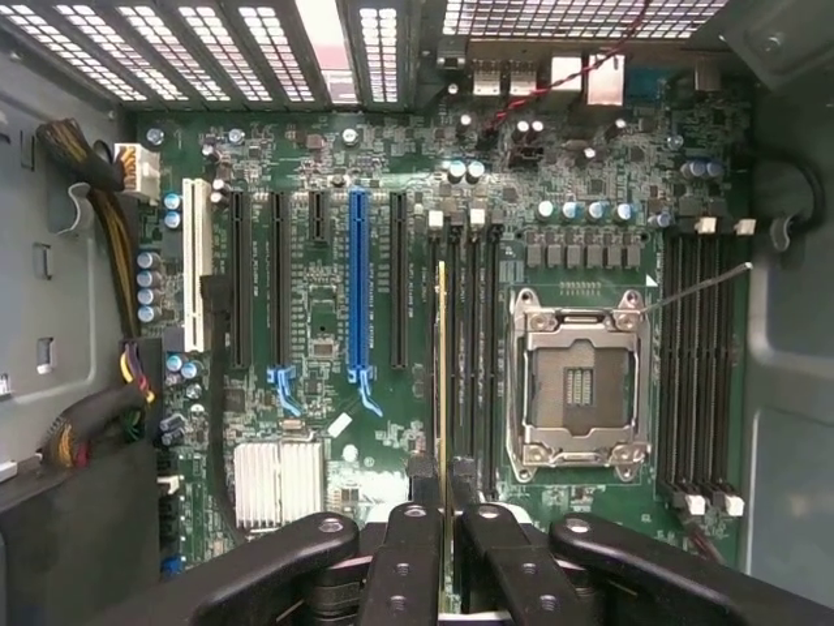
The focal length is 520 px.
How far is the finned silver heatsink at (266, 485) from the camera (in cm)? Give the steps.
True span ≈ 4.6 cm
Endpoints: (235, 485), (323, 485)
Span in the image = 323 - 235 = 88 px
Distance = focal length × true span / span in the image = 520 × 4.6 / 88 = 27.2 cm
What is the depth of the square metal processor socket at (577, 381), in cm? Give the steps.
True span ≈ 8.3 cm
Endpoints: (576, 465), (578, 309)
Span in the image = √((578 - 576)² + (465 - 309)²) = 156 px
Distance = focal length × true span / span in the image = 520 × 8.3 / 156 = 27.7 cm
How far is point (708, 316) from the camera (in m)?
0.269
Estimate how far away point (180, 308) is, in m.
0.267
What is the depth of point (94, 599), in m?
0.197
